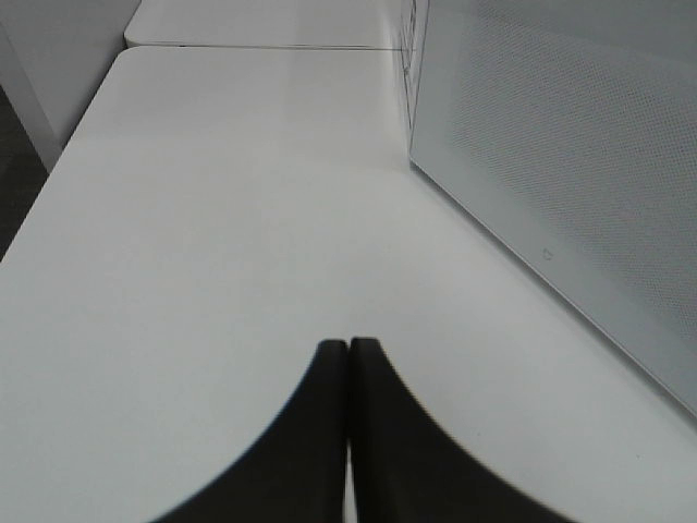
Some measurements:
The depth of the white table @ (218, 218) is 0.498 metres.
Relative to the spot at (393, 332), the spot at (271, 104) is further back by 0.213 metres.
The vector from the spot at (283, 381) to the spot at (271, 104) has a length of 0.358 metres.
From where the picture was taken, the spot at (625, 93) is about 0.311 metres away.
As the crow flies, the white table @ (218, 218) to the spot at (393, 332) is 0.198 metres.
The straight-line distance between the spot at (471, 137) and the spot at (237, 338) is 0.249 metres.
The range from the camera to the spot at (283, 381) is 0.385 metres.
The direct distance between the spot at (188, 345) and the spot at (625, 93) works out to 0.336 metres.
